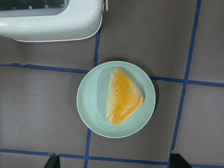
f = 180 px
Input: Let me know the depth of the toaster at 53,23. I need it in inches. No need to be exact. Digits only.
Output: 11
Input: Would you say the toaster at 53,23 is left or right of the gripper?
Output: left
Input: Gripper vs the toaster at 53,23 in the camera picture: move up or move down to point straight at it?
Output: up
